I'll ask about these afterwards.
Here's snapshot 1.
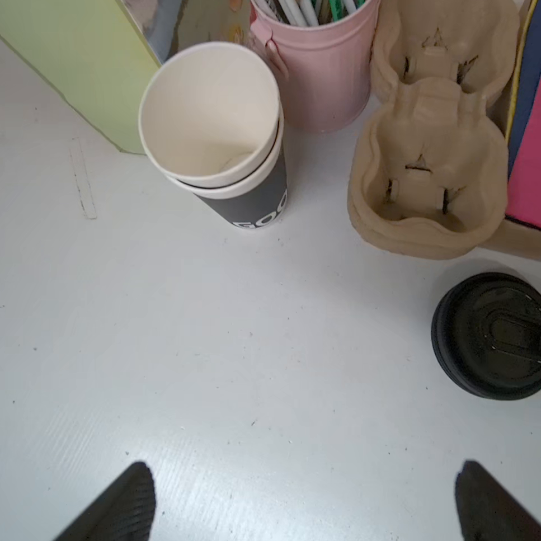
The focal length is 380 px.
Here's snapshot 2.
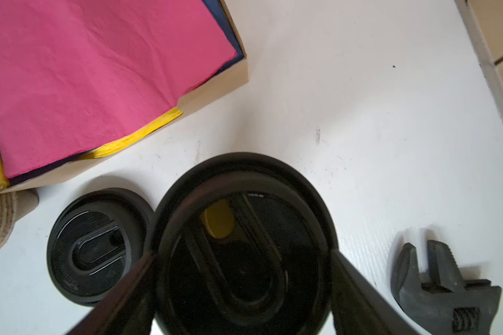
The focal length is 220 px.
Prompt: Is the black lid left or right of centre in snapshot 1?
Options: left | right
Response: right

